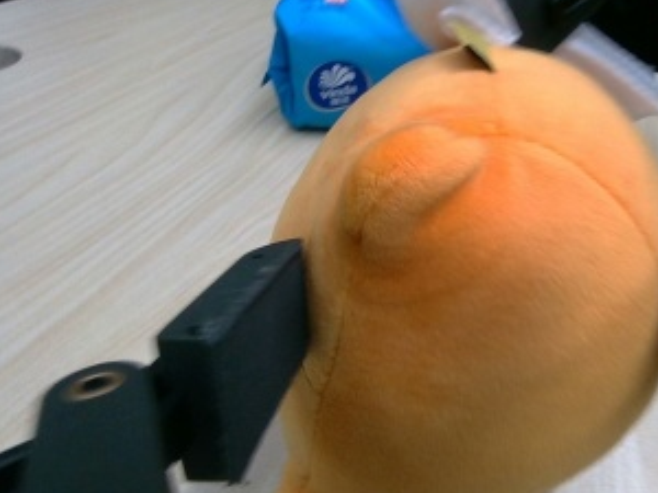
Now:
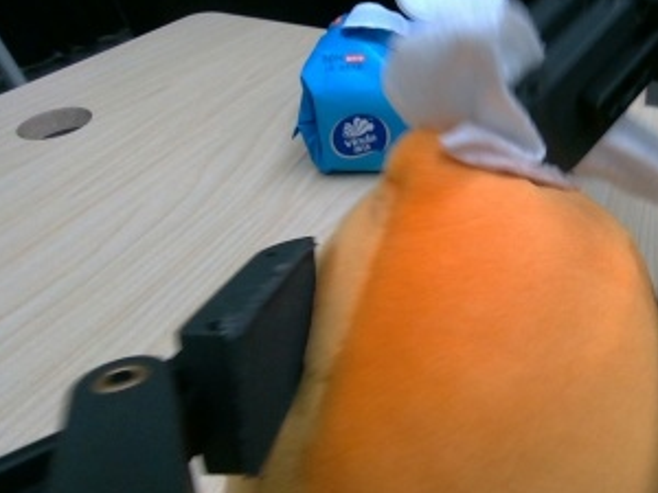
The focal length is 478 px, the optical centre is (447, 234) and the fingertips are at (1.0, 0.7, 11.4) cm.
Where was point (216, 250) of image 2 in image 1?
[168, 203]
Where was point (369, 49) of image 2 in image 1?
out of view
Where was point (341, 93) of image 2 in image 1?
[319, 36]
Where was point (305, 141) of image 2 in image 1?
[276, 90]
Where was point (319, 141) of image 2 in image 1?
[291, 90]
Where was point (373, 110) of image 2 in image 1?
[355, 57]
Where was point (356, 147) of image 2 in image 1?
[333, 100]
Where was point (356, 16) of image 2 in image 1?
out of view
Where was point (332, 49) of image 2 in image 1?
out of view
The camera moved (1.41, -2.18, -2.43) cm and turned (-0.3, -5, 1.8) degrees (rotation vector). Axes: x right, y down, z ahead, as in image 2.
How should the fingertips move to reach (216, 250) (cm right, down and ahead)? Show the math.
In image 1: (168, 203)
Lens distortion: small
Without the rotation = (168, 203) rotated by (0.3, 5, -1.8) degrees = (220, 210)
Shift in y = 210 - 250 = -40 px
Pixels from centre = 210 - 234 = -24 px
Depth = (focal length * move down - pixels from centre * move ahead) / shift = (478 * (-2.18) - (-24) * (-2.43)) / (-40) = (-1042.04 - 58.32) / (-40) = -1100.36 / (-40) = 27.5 cm
Right of the camera = (x - centre x) * depth / focal length = (216 - 447) * 27.5 / 478 = -13.3 cm
Down from the camera = (y - centre y) * depth / focal length = (250 - 234) * 27.5 / 478 = 0.9 cm
Offset = (right, down, depth) - fingertips = (-13.3, 0.9, 27.5) - (1.0, 0.7, 11.4) = (-14.3, 0.2, 16.1) cm
If I closed now, would that point be between the fingertips? no
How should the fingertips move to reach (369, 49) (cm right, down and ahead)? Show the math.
In image 1: out of view, so can't triangulate
Depth ~ 29.0 cm
Right of the camera = (x - centre x) * depth / focal length = (369 - 447) * 29.0 / 478 = -4.7 cm
Down from the camera = (y - centre y) * depth / focal length = (49 - 234) * 29.0 / 478 = -11.2 cm
Offset = (right, down, depth) - fingertips = (-4.7, -11.2, 29.0) - (1.0, 0.7, 11.4) = (-5.7, -11.9, 17.6) cm
If I closed now, would that point be between the fingertips? no
